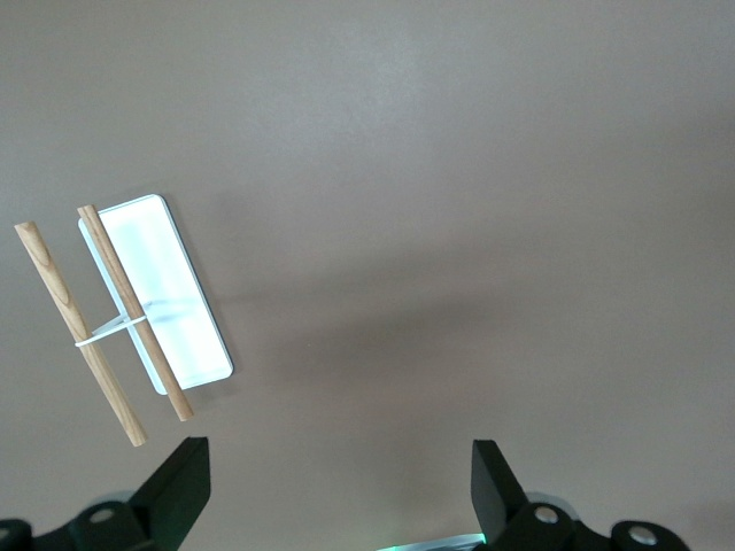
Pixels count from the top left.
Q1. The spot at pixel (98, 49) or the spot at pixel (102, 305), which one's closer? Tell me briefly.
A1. The spot at pixel (98, 49), by the look of it.

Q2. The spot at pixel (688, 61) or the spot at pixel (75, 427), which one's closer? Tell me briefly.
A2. The spot at pixel (688, 61), by the look of it.

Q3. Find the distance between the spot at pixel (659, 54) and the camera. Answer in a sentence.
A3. Its depth is about 18.5 inches.

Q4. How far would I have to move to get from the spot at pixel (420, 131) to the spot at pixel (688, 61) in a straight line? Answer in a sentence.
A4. It comes to 11.5 inches.

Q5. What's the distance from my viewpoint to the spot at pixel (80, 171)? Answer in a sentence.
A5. I'd estimate 20.0 inches.

